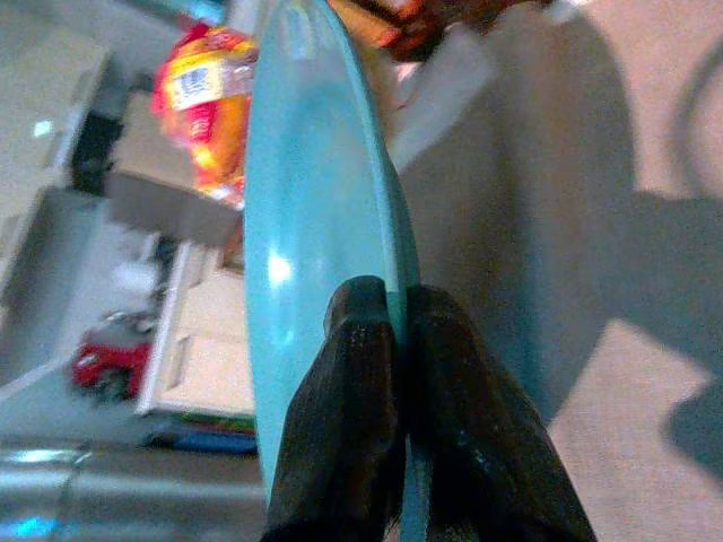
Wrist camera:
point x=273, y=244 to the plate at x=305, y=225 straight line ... 30 mm
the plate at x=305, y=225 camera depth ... 224 mm
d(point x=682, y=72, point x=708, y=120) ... 18 mm
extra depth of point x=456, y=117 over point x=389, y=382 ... 143 mm
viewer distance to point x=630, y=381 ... 118 mm
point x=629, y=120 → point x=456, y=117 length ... 85 mm
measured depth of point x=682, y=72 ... 125 mm
